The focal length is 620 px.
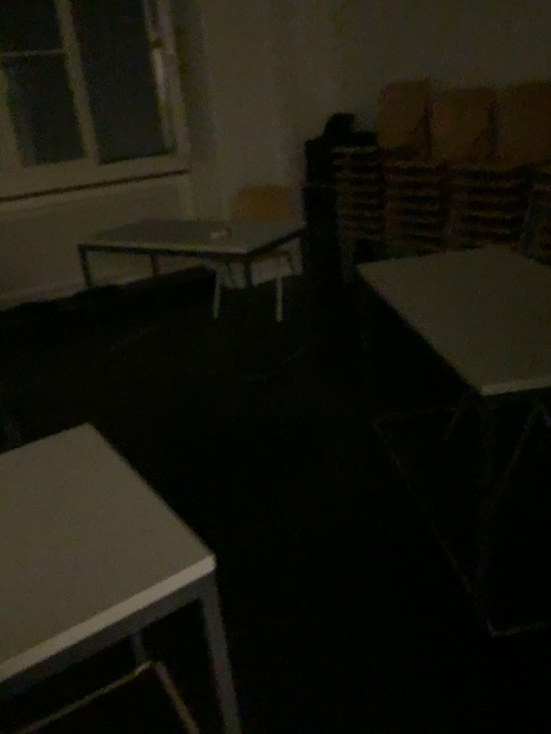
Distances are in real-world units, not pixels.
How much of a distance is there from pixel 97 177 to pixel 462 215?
2669mm

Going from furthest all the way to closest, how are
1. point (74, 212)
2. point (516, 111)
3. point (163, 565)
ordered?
point (74, 212), point (516, 111), point (163, 565)

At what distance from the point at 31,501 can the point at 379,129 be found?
4.10 meters

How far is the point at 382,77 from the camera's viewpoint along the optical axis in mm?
4512

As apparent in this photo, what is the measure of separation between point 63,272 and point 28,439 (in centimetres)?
193

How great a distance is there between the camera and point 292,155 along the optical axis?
16.1 feet

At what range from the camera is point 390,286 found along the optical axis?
85.5 inches

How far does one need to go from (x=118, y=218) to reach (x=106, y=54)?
1148 mm

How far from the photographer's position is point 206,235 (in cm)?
347

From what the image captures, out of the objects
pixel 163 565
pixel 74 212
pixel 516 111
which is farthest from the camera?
pixel 74 212

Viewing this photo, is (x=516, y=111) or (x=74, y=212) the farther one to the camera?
(x=74, y=212)

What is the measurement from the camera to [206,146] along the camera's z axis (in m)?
4.67

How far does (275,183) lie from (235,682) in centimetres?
391

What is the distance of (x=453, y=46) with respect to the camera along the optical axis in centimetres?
391

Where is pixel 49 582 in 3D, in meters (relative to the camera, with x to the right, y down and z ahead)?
(-0.35, 0.34, 0.95)

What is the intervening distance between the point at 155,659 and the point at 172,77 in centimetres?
417

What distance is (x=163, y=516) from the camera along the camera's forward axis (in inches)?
42.6

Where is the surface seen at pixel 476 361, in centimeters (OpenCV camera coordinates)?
(50, 1, 155)

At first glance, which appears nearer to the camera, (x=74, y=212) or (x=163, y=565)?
(x=163, y=565)

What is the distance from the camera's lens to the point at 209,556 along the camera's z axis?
102 centimetres

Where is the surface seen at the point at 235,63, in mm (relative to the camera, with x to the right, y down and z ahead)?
(-279, -2121, 4434)

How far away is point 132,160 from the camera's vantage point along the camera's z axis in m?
4.70
